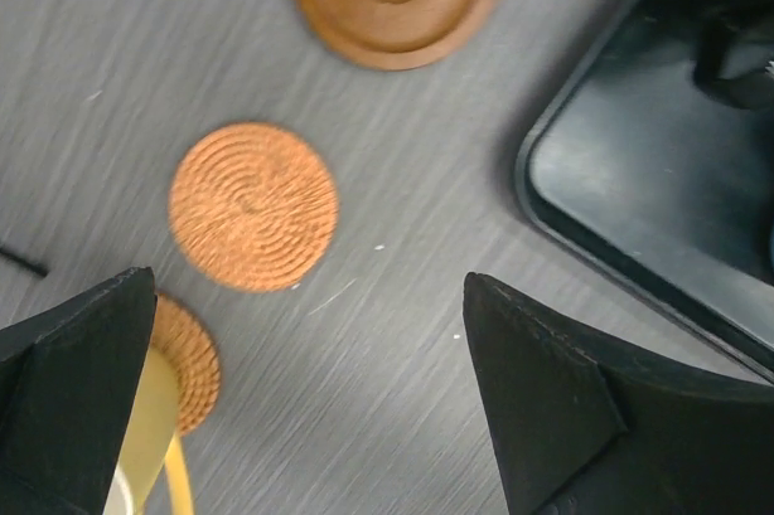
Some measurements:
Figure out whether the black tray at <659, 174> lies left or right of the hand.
Right
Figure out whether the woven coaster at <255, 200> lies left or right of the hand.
Left
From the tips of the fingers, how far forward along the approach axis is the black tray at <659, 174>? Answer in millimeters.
127 millimeters
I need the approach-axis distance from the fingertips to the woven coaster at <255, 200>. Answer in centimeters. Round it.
13 centimeters
